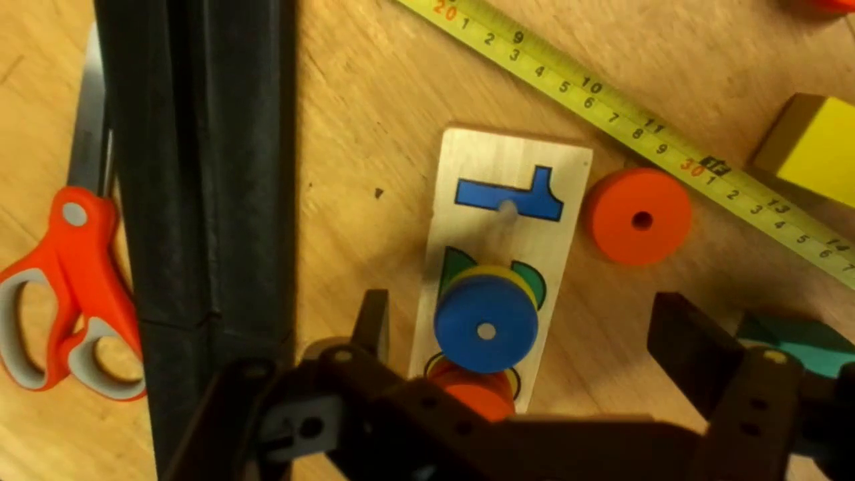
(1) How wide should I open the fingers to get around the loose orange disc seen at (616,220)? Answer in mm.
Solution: 37mm
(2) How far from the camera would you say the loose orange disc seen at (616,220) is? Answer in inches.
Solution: 7.0in
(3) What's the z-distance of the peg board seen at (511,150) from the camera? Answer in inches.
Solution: 6.8in
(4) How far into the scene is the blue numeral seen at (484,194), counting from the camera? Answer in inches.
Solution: 7.0in
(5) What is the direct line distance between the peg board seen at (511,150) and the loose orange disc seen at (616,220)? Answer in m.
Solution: 0.047m
